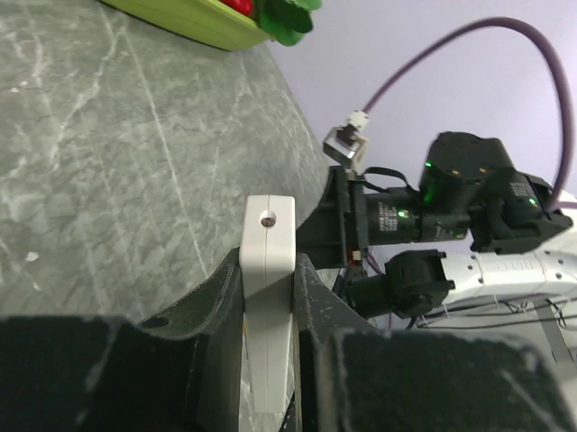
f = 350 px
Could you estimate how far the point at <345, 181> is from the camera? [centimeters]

35.3

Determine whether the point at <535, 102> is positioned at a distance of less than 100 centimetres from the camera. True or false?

true

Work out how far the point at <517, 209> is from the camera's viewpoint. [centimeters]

33.4

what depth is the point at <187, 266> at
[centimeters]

31.8

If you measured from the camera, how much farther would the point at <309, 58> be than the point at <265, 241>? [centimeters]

57.2

